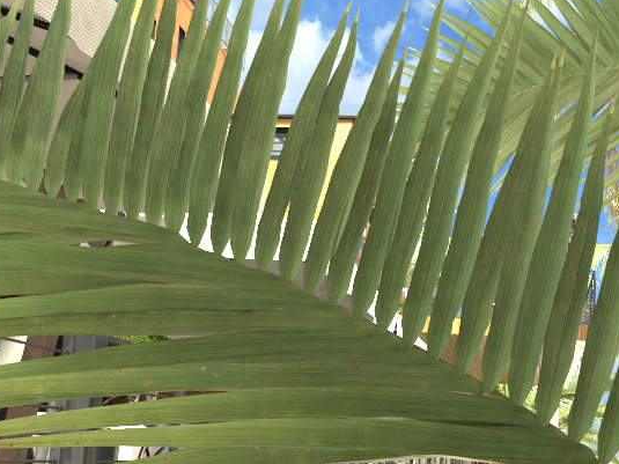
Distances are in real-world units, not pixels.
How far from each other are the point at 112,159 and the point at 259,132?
0.10 m

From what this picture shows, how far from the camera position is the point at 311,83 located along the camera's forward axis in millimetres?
750

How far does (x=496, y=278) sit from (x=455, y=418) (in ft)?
0.43

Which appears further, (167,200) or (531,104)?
(531,104)

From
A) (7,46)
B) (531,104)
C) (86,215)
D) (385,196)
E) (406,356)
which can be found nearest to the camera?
(406,356)

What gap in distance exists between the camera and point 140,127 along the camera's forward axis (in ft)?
2.38

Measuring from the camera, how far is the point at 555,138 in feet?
5.31

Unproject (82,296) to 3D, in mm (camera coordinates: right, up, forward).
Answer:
(-106, -31, 484)

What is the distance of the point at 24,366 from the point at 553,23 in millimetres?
1427

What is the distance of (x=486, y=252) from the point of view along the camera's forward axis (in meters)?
0.61

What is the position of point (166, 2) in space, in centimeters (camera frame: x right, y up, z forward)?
(-11, 18, 83)

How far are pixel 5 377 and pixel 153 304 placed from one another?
0.27 feet

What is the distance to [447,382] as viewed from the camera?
1.73 ft

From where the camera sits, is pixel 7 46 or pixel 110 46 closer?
pixel 110 46

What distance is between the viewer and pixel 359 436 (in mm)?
396

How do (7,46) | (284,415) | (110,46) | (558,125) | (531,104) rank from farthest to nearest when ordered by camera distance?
(7,46)
(531,104)
(558,125)
(110,46)
(284,415)

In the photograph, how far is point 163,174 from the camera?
692 mm

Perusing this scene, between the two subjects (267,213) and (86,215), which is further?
(267,213)

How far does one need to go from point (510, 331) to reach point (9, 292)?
10.5 inches

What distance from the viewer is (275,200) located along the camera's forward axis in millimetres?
663

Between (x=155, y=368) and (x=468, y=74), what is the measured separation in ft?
5.25

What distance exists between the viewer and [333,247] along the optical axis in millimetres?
621

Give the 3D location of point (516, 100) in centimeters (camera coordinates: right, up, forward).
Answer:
(36, 23, 180)
